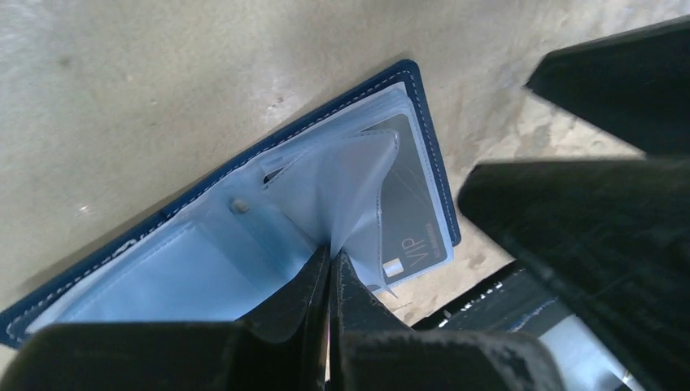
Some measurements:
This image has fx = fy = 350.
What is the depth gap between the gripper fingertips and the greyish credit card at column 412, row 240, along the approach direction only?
approx. 0.015m

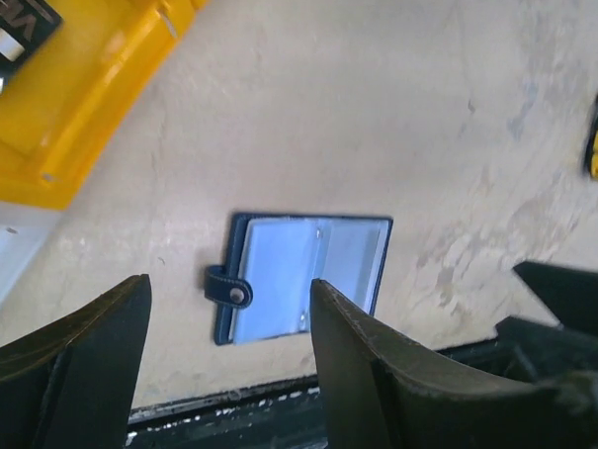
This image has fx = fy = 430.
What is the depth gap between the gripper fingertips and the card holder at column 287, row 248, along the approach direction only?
approx. 0.116m

